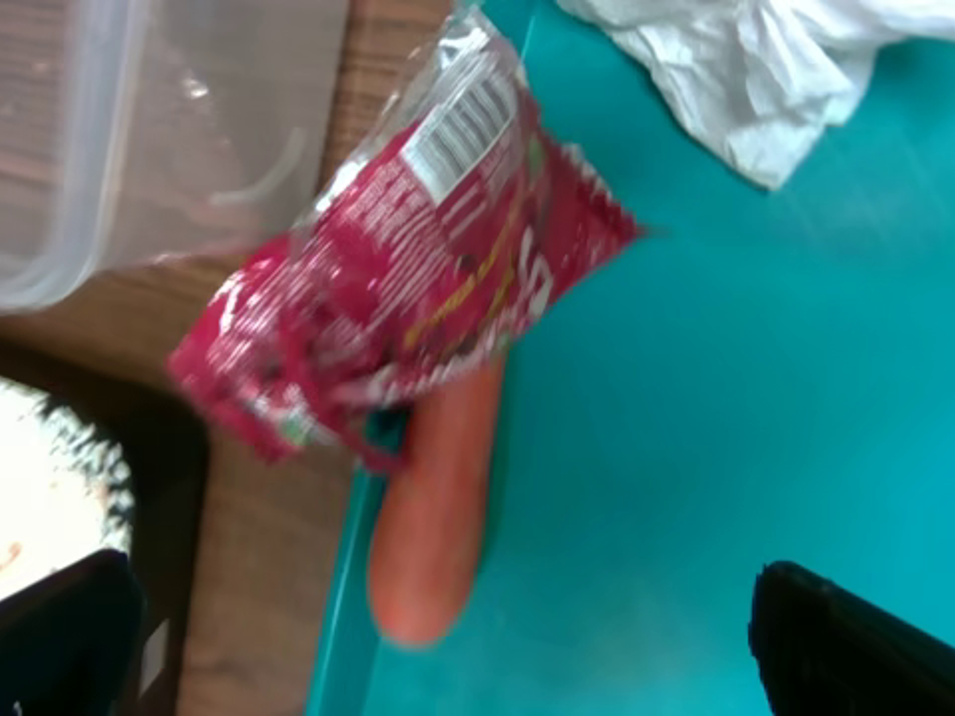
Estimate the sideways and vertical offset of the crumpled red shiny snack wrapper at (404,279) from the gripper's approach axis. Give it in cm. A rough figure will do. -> left by 1 cm, then up by 3 cm
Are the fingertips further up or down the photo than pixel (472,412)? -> down
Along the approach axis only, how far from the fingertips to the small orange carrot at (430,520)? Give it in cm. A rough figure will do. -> ~7 cm
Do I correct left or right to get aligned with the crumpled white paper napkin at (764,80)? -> right
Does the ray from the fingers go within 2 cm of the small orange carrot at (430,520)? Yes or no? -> no
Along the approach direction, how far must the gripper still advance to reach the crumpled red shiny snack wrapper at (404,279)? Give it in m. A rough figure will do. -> ~0.06 m
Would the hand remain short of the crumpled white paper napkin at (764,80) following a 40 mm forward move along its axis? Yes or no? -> yes
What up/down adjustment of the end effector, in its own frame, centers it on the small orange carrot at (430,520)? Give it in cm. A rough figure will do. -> down by 4 cm
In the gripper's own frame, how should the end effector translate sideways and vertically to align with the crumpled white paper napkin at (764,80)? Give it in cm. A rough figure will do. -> right by 7 cm, then up by 7 cm
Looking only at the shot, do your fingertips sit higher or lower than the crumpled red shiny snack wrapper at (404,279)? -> lower
